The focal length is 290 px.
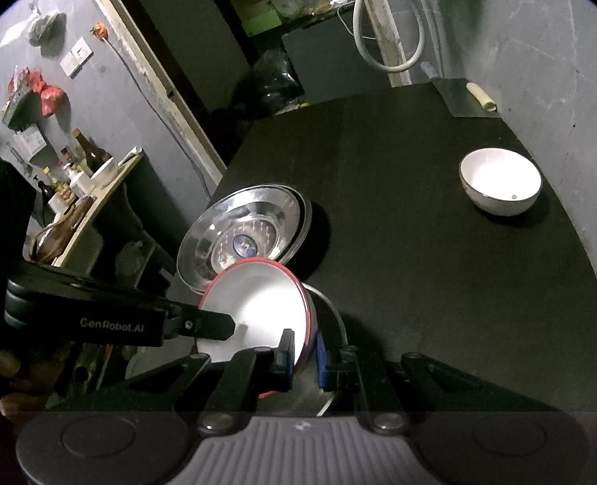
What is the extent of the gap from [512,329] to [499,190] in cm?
15.3

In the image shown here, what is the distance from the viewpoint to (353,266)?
27.6 centimetres

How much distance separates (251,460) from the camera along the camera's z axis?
4.1cm

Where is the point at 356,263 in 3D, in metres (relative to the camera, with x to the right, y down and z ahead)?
(0.055, 0.020, 0.277)

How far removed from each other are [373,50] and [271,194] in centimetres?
98.5

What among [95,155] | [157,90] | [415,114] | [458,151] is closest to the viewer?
[458,151]

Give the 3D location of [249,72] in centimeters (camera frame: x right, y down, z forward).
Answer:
(-32.2, -111.3, 166.1)

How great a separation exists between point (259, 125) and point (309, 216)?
1.389 ft

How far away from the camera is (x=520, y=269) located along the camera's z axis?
0.658ft

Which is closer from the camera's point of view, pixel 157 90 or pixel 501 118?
pixel 501 118

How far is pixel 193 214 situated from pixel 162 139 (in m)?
0.396

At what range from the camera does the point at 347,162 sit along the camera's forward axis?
0.394 m

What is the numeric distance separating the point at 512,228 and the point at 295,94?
1690 millimetres

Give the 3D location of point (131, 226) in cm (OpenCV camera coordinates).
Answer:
(-75.2, -8.5, 117.5)

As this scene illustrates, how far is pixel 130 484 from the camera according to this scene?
3.0cm

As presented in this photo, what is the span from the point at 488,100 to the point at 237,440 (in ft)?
1.686

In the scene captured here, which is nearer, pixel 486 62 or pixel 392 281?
pixel 392 281

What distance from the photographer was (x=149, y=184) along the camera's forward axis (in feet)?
3.767

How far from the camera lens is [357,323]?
0.235m

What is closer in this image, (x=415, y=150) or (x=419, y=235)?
(x=419, y=235)

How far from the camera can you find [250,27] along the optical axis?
1530 mm

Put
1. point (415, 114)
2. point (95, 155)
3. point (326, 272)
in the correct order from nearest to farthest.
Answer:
point (326, 272)
point (415, 114)
point (95, 155)

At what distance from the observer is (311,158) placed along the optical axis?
43.9 centimetres
